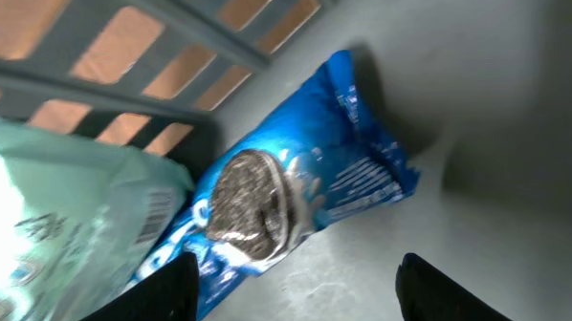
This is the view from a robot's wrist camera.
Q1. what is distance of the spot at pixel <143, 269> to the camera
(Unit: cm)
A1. 14.4

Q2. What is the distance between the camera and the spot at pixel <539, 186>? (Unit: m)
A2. 0.109

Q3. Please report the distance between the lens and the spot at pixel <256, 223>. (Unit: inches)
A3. 4.7

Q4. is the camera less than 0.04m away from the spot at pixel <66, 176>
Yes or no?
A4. no

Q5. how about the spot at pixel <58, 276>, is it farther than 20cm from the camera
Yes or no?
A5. no

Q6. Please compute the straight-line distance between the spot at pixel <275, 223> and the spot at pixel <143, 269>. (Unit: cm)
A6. 7.3

